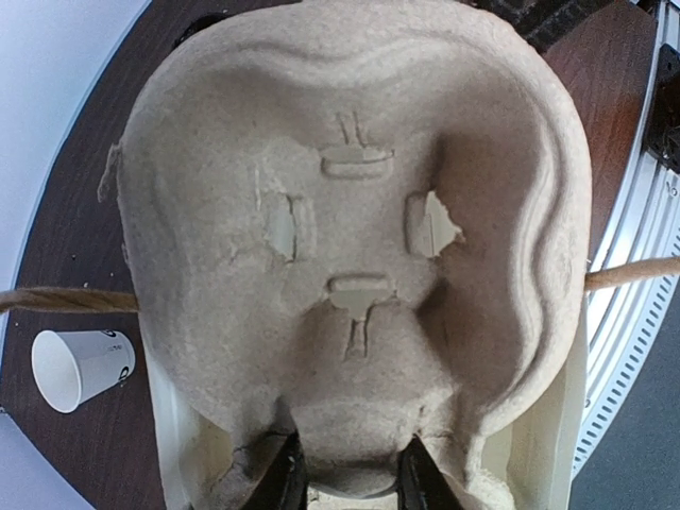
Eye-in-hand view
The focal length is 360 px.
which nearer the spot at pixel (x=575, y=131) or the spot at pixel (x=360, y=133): spot at pixel (x=575, y=131)
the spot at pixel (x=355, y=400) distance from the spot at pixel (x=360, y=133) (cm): 6.5
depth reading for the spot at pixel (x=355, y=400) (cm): 8.2
